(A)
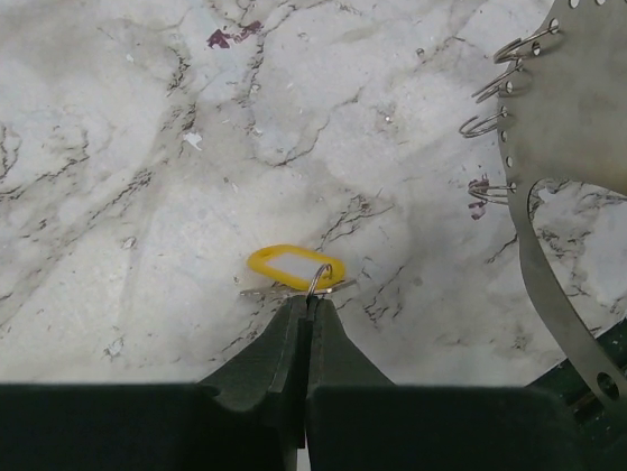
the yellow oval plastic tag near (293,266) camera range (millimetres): 185
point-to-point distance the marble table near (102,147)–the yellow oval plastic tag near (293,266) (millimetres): 96
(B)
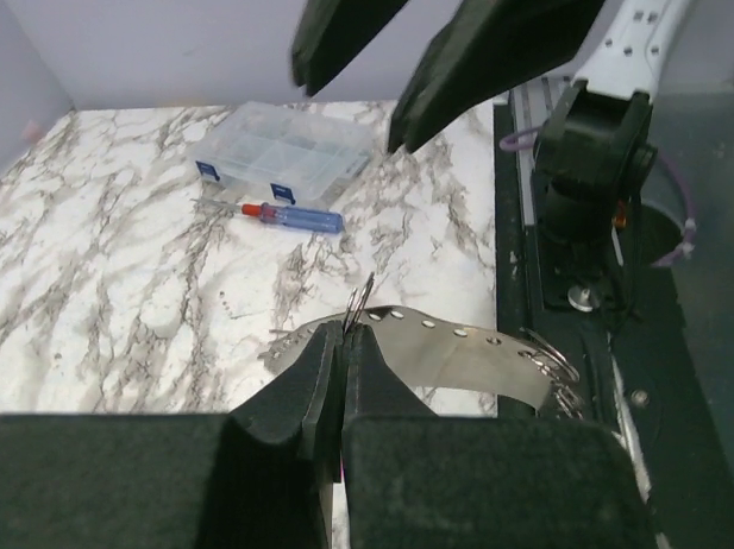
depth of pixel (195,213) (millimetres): 567
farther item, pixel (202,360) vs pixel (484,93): pixel (202,360)
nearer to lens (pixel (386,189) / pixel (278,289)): pixel (278,289)
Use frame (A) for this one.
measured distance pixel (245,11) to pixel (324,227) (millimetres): 102
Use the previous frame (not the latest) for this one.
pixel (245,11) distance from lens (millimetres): 200
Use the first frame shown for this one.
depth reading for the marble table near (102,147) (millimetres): 191
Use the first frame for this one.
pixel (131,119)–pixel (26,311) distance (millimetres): 91
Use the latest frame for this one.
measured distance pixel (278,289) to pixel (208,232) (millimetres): 134
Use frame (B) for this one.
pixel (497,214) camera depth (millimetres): 508
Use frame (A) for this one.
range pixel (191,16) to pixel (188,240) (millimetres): 99
